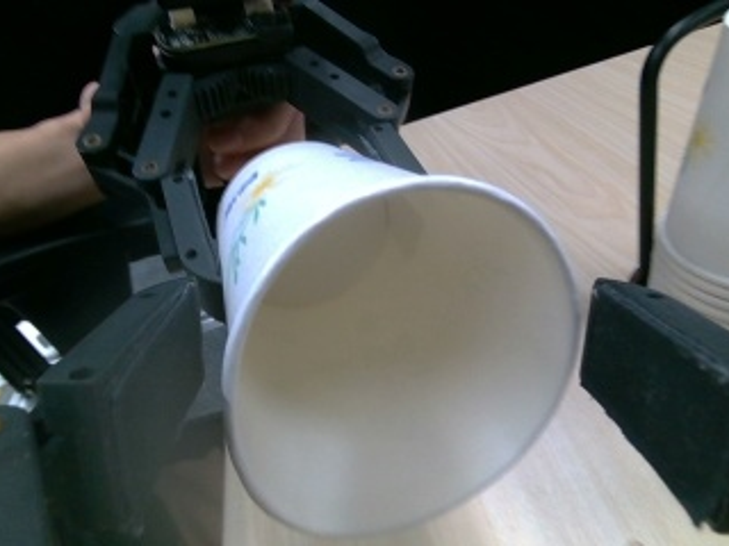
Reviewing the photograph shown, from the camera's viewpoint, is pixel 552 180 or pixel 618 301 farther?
pixel 552 180

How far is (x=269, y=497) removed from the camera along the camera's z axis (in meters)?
0.081

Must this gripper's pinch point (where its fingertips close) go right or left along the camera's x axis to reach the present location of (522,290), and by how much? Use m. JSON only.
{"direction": "right", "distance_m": 0.025}

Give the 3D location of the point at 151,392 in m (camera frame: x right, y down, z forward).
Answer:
(-0.031, 0.017, 0.070)

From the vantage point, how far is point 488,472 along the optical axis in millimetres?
98

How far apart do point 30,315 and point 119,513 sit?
16.30 inches

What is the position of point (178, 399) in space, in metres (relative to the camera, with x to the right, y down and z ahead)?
(-0.031, 0.021, 0.080)

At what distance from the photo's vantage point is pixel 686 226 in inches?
7.31

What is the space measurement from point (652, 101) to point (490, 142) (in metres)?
0.236

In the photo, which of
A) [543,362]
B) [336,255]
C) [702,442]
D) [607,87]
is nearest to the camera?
[702,442]

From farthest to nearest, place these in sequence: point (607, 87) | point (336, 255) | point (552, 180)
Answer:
point (607, 87) > point (552, 180) > point (336, 255)

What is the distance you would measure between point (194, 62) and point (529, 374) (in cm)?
14.6

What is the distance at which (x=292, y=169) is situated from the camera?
107 millimetres

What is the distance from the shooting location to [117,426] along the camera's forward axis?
60mm

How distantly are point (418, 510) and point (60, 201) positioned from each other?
0.349 m

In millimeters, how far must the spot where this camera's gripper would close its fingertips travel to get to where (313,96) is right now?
96

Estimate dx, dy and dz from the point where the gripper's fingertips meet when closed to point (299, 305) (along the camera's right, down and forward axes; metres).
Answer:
(-0.023, 0.001, 0.028)

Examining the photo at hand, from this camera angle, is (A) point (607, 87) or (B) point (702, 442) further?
(A) point (607, 87)

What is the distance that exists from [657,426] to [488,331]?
0.036 metres

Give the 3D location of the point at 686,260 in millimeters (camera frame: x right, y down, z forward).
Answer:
(121, -5, 189)

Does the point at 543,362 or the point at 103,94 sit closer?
the point at 543,362

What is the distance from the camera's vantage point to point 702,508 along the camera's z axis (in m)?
0.067

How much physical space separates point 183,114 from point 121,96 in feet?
0.068

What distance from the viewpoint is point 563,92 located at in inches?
18.18

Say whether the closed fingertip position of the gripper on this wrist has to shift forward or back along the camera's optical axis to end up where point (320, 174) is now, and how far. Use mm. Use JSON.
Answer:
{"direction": "back", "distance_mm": 19}

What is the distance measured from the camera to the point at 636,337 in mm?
78

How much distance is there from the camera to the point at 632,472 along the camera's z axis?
188 mm
